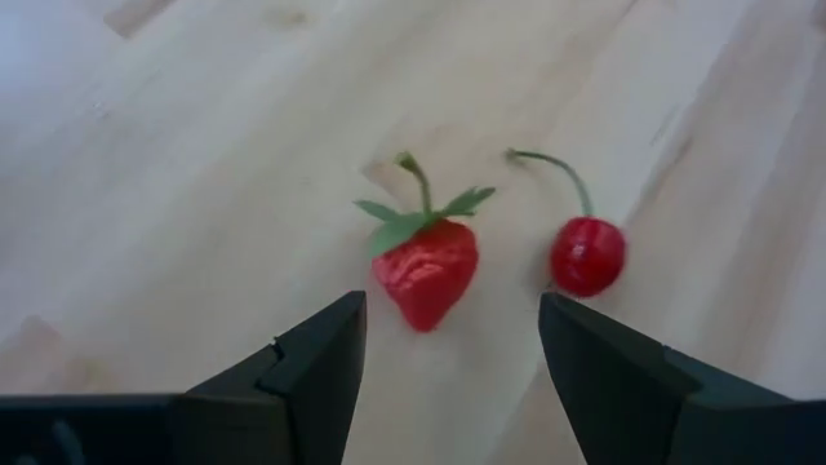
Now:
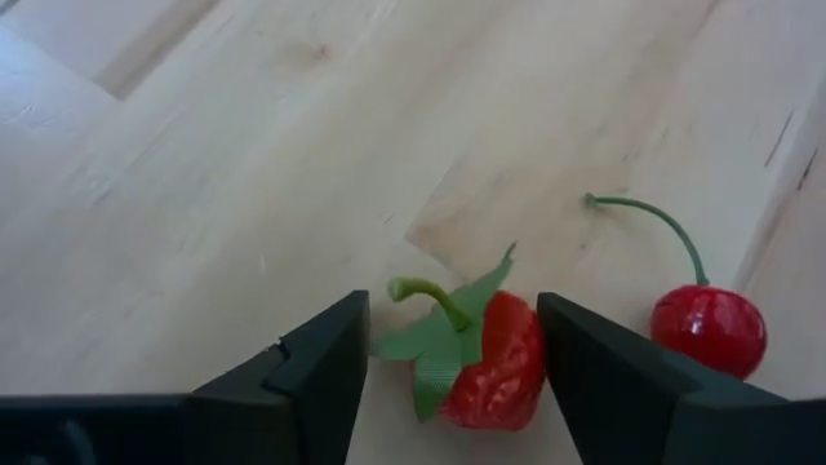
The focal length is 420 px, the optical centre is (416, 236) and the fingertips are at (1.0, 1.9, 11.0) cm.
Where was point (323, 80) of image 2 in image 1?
[301, 44]
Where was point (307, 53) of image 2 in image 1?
[290, 21]
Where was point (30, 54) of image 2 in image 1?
out of view
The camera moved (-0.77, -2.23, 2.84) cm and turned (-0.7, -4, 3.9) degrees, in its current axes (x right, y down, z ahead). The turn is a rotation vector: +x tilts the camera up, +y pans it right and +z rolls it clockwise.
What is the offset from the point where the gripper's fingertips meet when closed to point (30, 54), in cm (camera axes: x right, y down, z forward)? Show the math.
Match in image 1: out of view, so can't triangulate
Depth ≈ 13.6 cm
Right of the camera ≈ -12.7 cm
Down from the camera ≈ -6.0 cm
From the fingertips = (right, down, depth) − fingertips = (-12.7, -6.0, 13.6) − (1.0, 1.9, 11.0) = (-13.7, -7.9, 2.6) cm
Would the fingertips close on that exact spot? no
